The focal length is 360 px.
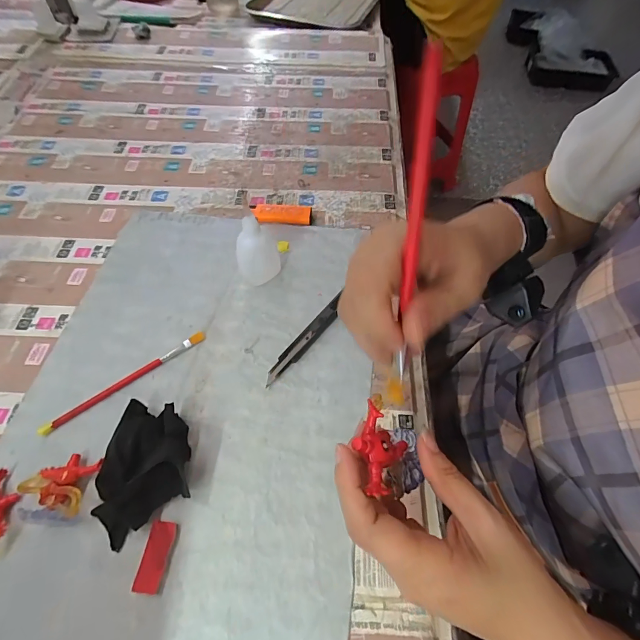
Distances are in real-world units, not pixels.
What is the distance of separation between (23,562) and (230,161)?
0.472 meters

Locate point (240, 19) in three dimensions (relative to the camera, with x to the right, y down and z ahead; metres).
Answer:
(-0.159, -0.600, 0.725)

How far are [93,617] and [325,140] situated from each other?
1.845 ft

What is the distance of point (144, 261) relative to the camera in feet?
1.360

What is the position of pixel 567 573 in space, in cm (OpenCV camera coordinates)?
(19.7, 20.2, 29.0)

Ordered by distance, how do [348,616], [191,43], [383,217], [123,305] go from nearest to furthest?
[348,616]
[123,305]
[383,217]
[191,43]

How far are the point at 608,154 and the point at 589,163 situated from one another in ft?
0.038

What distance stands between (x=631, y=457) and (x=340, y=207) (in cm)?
36.6

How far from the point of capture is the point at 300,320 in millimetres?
365

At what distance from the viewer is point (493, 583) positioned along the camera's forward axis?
165mm

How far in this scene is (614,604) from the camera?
0.224 m

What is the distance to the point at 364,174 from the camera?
48.5 centimetres

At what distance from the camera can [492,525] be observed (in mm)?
179

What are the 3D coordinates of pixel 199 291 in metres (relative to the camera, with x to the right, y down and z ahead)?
(-0.130, -0.031, 0.390)

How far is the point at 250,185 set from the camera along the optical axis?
47.6 cm

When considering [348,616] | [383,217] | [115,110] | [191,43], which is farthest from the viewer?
[191,43]

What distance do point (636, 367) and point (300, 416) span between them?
0.765 feet

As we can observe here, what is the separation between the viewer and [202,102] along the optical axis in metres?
0.578

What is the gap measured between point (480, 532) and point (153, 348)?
0.309 meters

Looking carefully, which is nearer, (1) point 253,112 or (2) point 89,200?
(2) point 89,200

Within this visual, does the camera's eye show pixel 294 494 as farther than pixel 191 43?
No

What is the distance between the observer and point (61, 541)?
0.269 m

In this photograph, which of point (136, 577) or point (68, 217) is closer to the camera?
point (136, 577)
